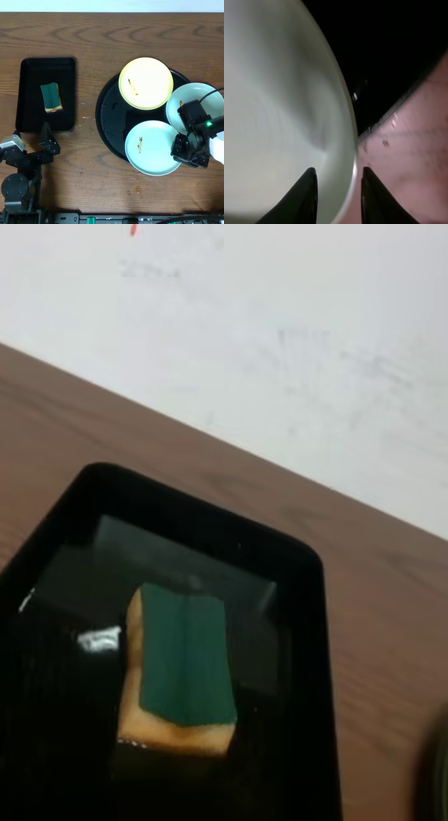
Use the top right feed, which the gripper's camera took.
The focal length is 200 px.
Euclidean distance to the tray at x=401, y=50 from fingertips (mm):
69
